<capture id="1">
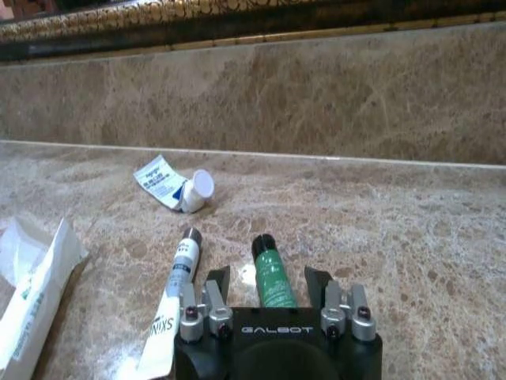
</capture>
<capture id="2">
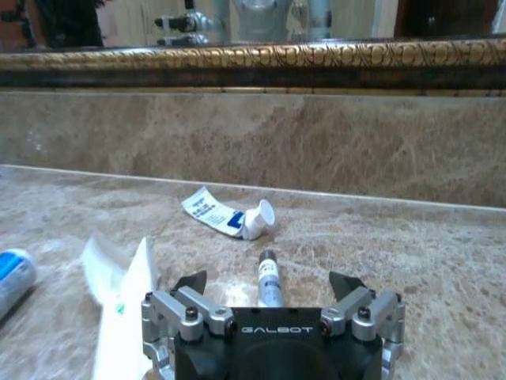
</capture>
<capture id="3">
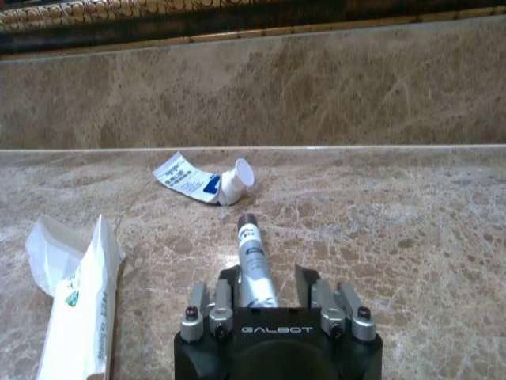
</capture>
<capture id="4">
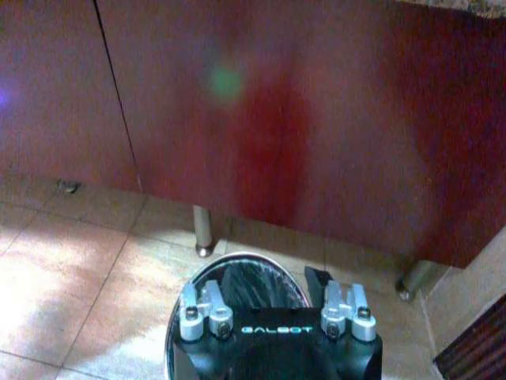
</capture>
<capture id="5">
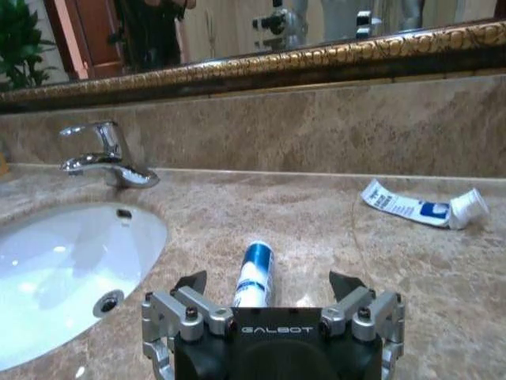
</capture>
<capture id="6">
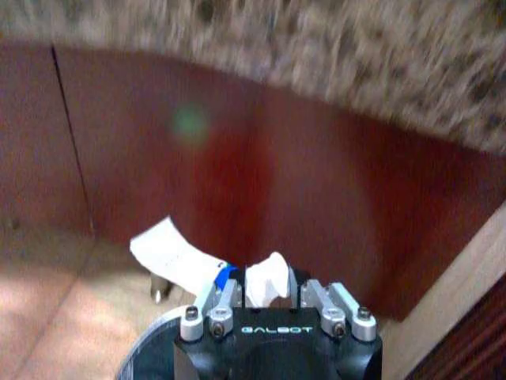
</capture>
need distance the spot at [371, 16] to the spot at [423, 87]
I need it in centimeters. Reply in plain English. From the spot at [371, 16] to the spot at [423, 87] it is 9.7cm.
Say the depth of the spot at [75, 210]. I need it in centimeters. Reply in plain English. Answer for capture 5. The range from the camera to the spot at [75, 210] is 60.5cm.
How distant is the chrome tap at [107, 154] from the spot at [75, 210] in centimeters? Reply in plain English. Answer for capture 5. Straight-line distance, the spot at [75, 210] to the chrome tap at [107, 154]: 15.1cm.
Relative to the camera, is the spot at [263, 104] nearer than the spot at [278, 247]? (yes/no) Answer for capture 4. Yes.
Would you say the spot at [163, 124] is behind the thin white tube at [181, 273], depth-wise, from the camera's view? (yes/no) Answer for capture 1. Yes.
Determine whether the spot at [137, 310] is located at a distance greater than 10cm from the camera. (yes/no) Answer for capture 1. Yes.
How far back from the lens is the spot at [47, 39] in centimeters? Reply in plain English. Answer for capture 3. Looking through the camera, the spot at [47, 39] is about 40.7cm away.
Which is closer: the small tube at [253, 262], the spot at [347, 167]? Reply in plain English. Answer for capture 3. Measured from the camera, the closer of the small tube at [253, 262] and the spot at [347, 167] is the small tube at [253, 262].
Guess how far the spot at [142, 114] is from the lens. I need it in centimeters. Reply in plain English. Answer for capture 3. The camera is separated from the spot at [142, 114] by 42.5cm.
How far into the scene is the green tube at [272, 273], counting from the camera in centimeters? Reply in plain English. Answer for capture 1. The image puts the green tube at [272, 273] at a depth of 21.2cm.
